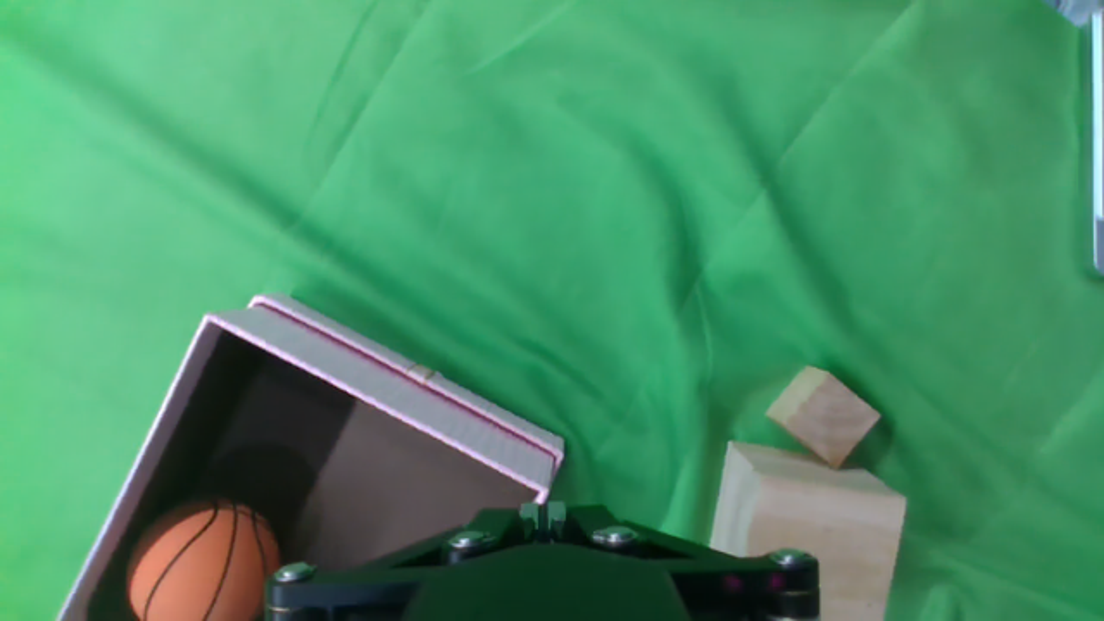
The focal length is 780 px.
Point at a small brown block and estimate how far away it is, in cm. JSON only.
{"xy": [821, 413], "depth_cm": 34.5}
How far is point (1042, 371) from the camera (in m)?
0.371
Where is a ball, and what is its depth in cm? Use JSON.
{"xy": [204, 559], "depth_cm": 31.4}
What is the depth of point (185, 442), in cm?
33.9
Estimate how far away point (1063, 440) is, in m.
0.372
